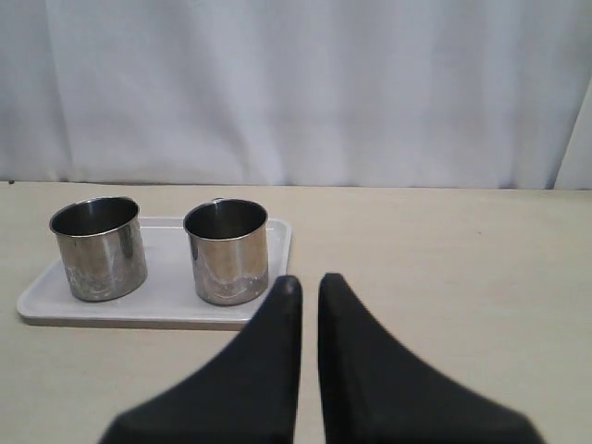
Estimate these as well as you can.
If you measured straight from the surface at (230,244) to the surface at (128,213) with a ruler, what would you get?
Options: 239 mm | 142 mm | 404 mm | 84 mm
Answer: 142 mm
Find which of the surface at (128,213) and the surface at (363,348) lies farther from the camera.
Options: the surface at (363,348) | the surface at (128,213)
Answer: the surface at (128,213)
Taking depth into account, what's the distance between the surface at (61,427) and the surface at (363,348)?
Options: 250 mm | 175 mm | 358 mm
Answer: 358 mm
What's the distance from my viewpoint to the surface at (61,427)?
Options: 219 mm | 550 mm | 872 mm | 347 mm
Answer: 347 mm
